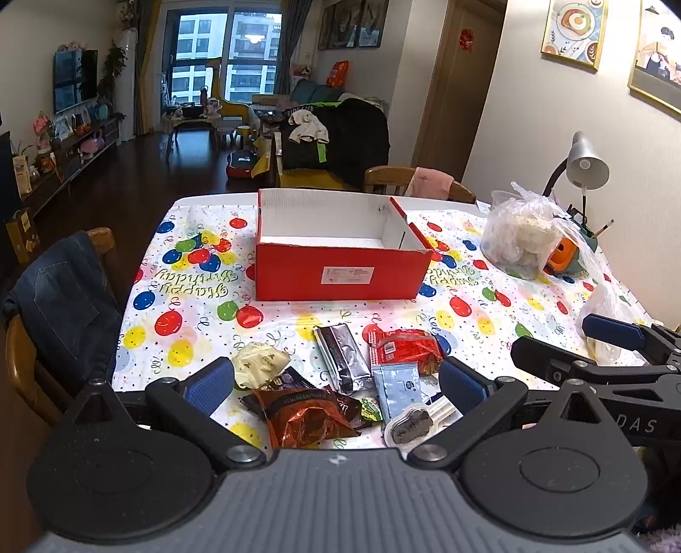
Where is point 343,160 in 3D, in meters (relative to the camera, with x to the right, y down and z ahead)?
(0.045, -0.880, 2.166)

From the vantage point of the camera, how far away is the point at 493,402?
3.07 inches

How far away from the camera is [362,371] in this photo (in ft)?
1.322

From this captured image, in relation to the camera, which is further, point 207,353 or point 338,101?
point 338,101

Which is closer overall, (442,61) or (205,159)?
(442,61)

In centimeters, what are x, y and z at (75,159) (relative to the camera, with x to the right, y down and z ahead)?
(-266.9, -126.7, 224.5)

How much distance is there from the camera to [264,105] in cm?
393.5

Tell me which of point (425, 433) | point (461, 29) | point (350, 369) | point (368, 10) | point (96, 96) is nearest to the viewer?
point (425, 433)

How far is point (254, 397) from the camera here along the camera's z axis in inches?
13.62

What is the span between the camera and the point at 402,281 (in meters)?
0.531

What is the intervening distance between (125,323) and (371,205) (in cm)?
52.5

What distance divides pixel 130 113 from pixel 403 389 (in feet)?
16.436

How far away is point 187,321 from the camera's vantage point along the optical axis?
0.440 meters

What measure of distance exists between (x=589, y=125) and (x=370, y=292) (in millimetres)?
1080

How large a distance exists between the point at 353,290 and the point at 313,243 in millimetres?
182

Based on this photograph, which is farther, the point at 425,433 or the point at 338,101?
the point at 338,101

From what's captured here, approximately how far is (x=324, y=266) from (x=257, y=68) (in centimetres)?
505.3

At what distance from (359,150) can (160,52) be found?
153.06 inches

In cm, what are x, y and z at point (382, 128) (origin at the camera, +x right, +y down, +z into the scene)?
(34.2, -115.8, 216.2)

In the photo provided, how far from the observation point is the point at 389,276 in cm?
51.6

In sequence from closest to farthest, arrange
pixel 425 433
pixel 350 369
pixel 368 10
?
pixel 425 433, pixel 350 369, pixel 368 10

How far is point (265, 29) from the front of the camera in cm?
365.6

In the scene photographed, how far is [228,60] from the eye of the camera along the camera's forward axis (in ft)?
12.570
